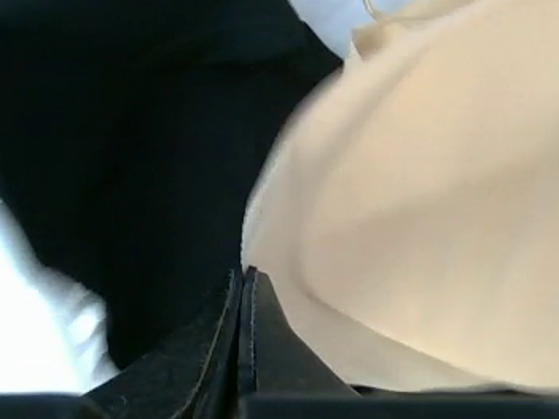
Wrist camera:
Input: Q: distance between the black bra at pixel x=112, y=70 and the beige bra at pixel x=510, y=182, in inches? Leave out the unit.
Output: 5.1
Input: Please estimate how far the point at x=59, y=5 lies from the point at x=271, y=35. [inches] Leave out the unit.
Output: 2.7
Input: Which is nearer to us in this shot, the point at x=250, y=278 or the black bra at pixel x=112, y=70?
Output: point at x=250, y=278
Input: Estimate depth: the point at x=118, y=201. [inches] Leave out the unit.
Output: 8.0
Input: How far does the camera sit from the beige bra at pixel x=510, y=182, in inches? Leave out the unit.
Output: 7.8
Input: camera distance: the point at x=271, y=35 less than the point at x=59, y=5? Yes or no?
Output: no
